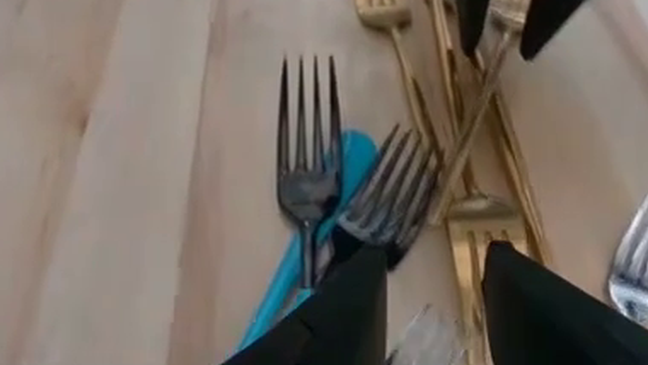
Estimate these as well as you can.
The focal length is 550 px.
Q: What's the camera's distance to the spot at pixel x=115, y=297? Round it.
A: That's 20 centimeters.
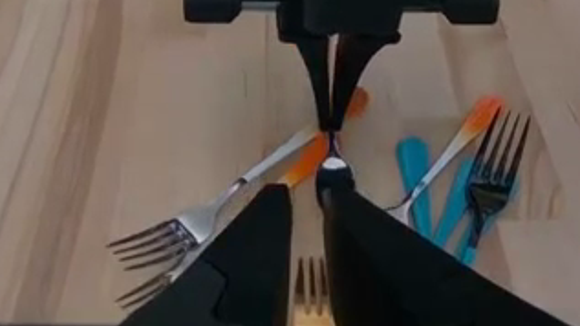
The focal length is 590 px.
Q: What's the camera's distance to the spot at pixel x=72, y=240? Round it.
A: That's 35 centimeters.
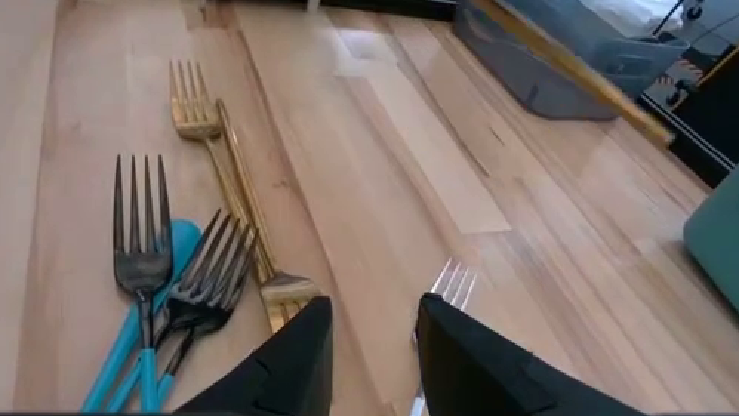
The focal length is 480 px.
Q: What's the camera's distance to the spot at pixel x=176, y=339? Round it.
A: That's 19 centimeters.
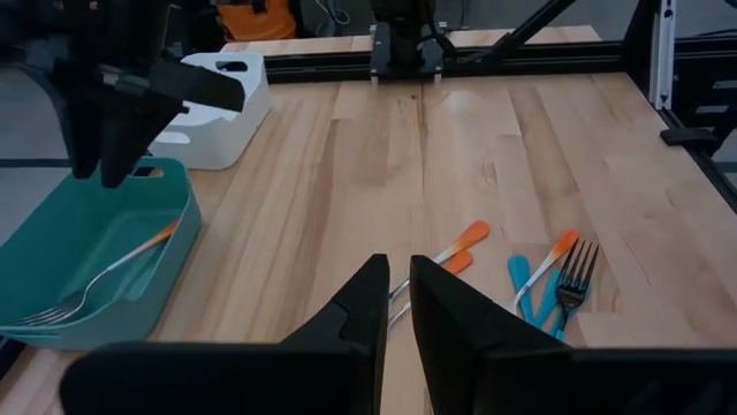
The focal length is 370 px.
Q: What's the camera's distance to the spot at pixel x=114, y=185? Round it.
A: That's 26 centimeters.
